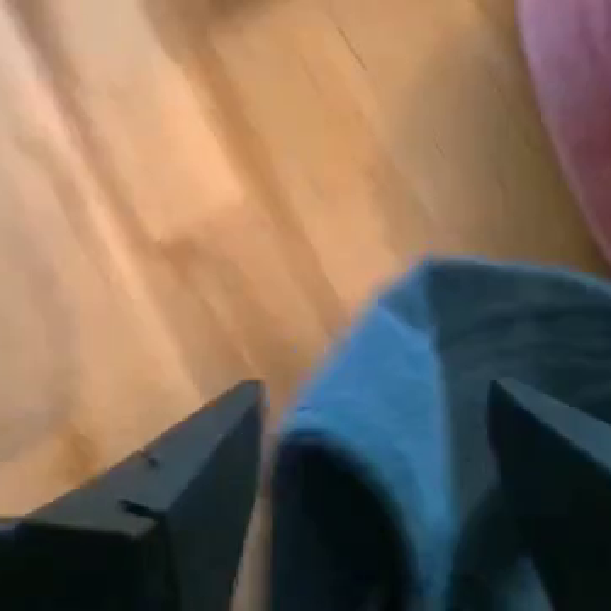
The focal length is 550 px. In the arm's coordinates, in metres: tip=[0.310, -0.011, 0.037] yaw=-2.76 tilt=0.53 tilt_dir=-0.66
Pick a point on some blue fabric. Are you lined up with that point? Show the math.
Blue fabric: pixel (477, 321)
Going straight down, the gripper lands at: (401, 394)
Gap right in the picture ≈ 0.017 m
Gap up in the picture ≈ 0.018 m
Picture right, in the arm's axes = (cos(yaw), sin(yaw)) = (cos(-2.76), sin(-2.76)) = (-0.928, -0.372)
Picture up, in the arm's axes = (-sin(yaw), cos(yaw)) = (0.372, -0.928)
Move = gap right × picture right + gap up × picture up = 0.017 × (-0.928, -0.372) + 0.018 × (0.372, -0.928) = (-0.009, -0.023) m
Goal = tip + move = (0.310, -0.011) + (-0.009, -0.023) = (0.301, -0.034) m
Length of the move = √((-0.009)² + (-0.023)²) = 0.025 m
Lined up (within 0.02 m)? 0.025 ≥ 0.02, so no
